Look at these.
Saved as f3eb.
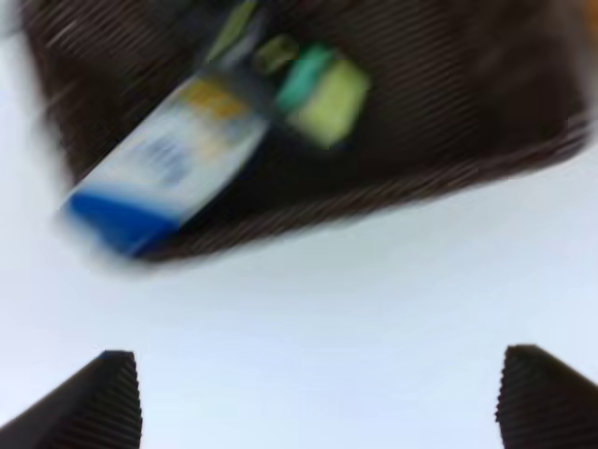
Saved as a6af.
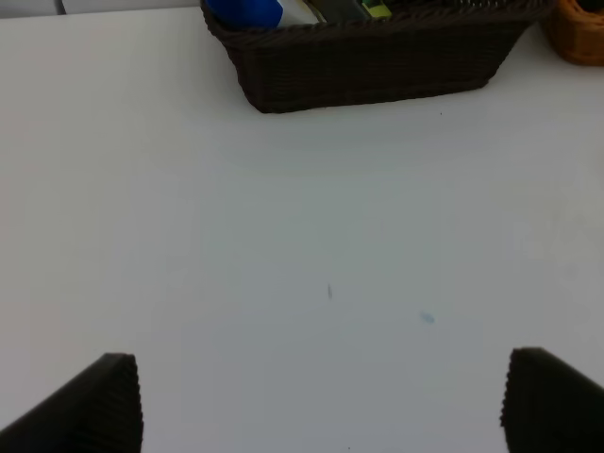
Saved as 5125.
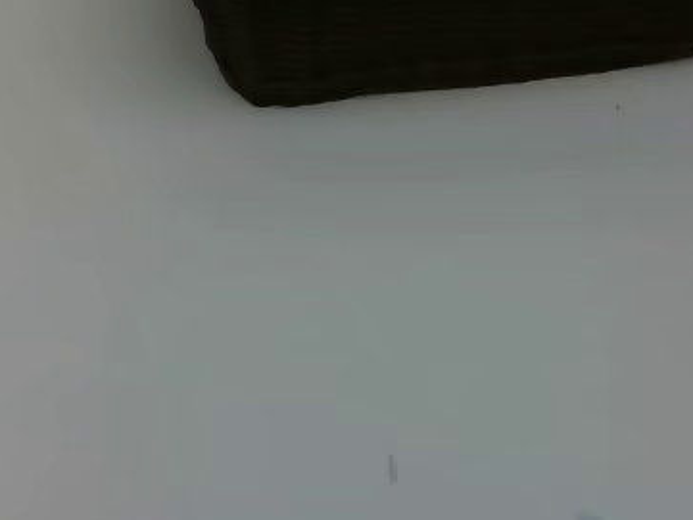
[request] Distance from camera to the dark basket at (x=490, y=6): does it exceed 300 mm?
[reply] yes
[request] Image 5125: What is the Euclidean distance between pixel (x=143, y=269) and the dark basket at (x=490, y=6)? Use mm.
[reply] About 187 mm.
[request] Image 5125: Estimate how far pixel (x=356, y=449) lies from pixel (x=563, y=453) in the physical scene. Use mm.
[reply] I get 78 mm.
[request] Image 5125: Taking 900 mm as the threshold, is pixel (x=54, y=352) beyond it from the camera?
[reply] no
